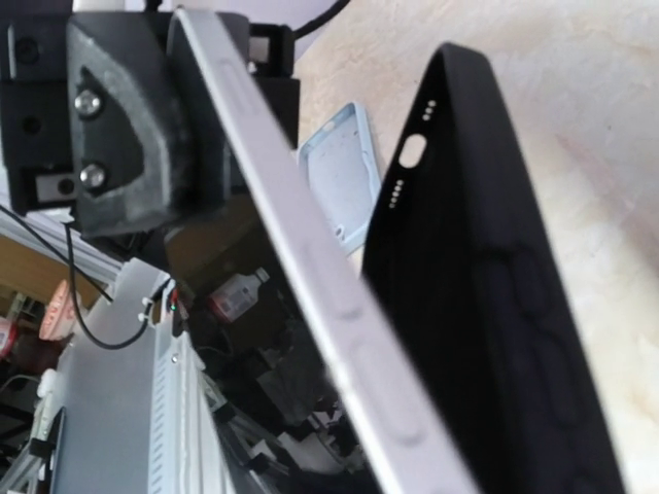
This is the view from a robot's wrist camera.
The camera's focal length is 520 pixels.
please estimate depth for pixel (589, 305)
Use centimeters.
Depth: 20.8 centimeters.
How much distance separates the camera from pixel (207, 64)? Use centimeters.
8.2 centimeters or so.
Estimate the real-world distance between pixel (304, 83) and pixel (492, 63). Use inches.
Somewhere around 11.3 inches.
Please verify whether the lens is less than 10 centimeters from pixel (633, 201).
No
